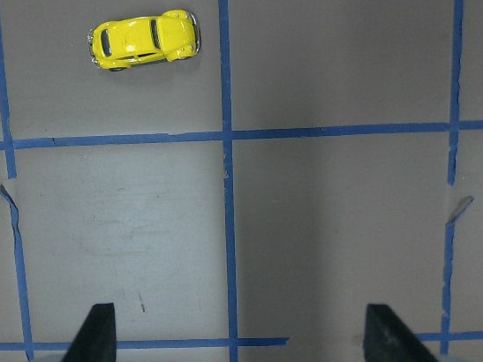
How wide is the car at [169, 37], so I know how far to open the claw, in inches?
I'd say 1.7 in.
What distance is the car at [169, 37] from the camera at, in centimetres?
It's about 40.1 cm away.
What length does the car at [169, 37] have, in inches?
close to 4.5 in
